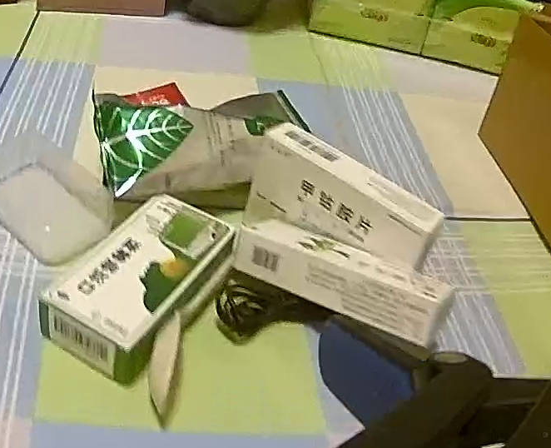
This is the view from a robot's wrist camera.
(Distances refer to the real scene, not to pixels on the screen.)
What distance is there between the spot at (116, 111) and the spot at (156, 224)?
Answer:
Straight line: 8.0 cm.
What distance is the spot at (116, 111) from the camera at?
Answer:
I'd say 37.4 cm.
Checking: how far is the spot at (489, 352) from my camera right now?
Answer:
I'd estimate 37.5 cm.
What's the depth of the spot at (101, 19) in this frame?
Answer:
Somewhere near 57.6 cm.
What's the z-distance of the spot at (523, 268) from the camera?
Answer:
Estimated at 44.5 cm.
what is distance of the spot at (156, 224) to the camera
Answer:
35.2 cm from the camera.
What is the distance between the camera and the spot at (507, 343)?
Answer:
That's 38.6 cm.
